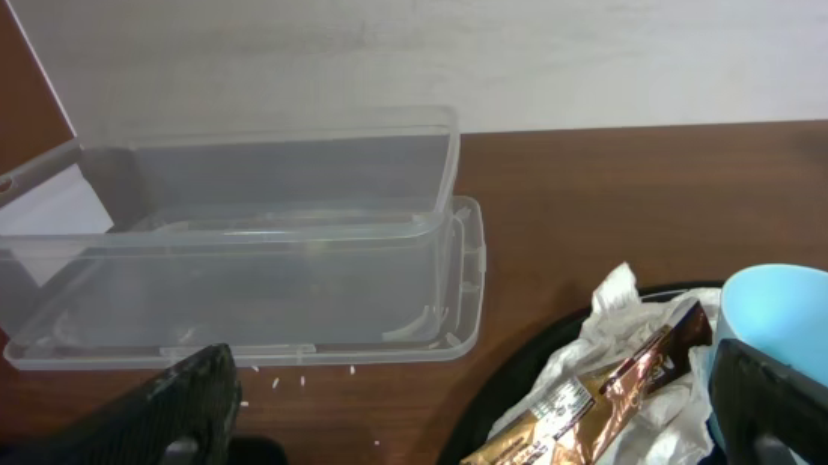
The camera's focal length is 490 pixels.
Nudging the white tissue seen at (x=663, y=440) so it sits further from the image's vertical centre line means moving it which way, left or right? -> Right.
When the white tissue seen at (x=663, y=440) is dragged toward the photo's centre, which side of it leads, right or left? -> Left.
